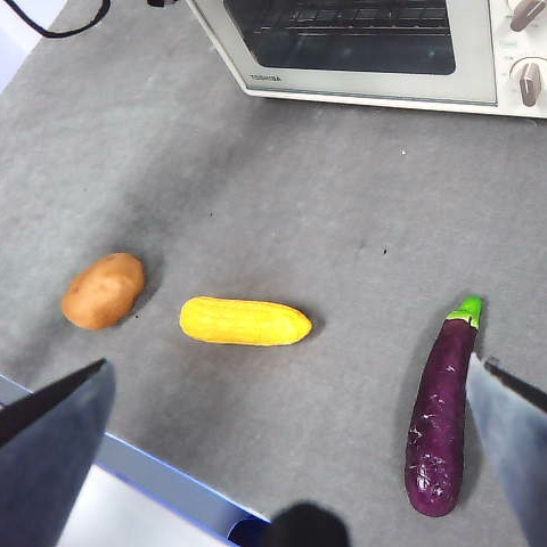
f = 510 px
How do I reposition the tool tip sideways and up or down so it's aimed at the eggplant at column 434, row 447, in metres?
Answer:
You'd go 0.094 m right and 0.172 m down.
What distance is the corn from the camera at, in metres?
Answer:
0.473 m or so.
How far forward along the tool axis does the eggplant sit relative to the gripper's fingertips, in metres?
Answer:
Around 0.187 m forward.
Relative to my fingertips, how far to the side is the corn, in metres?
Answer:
0.080 m left, more or less.
